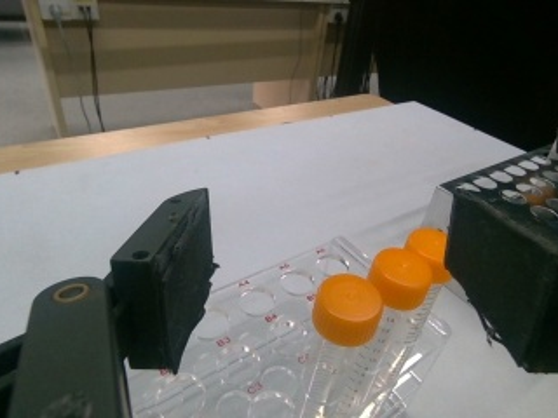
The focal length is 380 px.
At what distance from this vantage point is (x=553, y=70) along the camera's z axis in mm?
967

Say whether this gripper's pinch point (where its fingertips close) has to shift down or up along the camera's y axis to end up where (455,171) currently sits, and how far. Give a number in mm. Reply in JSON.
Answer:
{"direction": "up", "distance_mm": 48}

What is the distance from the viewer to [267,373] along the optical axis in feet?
0.497

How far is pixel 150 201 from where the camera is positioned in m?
0.351

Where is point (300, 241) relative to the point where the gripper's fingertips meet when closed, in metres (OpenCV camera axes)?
(0.005, 0.026, 0.213)

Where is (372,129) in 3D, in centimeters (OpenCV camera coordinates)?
(13.6, -11.5, 54.6)

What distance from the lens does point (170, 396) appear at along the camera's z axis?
0.140m

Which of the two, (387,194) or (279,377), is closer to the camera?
(279,377)

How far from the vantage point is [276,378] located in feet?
0.492

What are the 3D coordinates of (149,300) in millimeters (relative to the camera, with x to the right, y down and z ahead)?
(-24, 17, 70)

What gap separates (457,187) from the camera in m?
0.277

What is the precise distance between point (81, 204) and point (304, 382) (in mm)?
275

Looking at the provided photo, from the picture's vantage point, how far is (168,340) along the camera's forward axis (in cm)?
7.4

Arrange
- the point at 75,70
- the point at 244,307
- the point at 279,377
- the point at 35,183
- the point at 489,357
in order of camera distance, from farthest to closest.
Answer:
the point at 75,70
the point at 35,183
the point at 489,357
the point at 244,307
the point at 279,377

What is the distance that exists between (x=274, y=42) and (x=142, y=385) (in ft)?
5.831

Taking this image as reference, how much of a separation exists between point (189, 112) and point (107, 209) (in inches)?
79.01

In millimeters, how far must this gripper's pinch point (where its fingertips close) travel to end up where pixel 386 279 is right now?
34

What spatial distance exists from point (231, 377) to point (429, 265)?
0.087 meters

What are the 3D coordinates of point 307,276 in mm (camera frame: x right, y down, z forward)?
(15, 35, 195)

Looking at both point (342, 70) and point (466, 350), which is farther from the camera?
point (342, 70)

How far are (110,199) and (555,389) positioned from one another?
1.203 ft

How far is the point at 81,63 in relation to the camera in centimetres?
137.7

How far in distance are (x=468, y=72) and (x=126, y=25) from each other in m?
1.204

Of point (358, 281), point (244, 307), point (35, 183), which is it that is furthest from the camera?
point (35, 183)

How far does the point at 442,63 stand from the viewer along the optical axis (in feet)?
4.170

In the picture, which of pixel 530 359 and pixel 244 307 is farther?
pixel 244 307

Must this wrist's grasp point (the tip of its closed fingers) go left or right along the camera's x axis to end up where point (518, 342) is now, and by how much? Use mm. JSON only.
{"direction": "right", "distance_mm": 35}
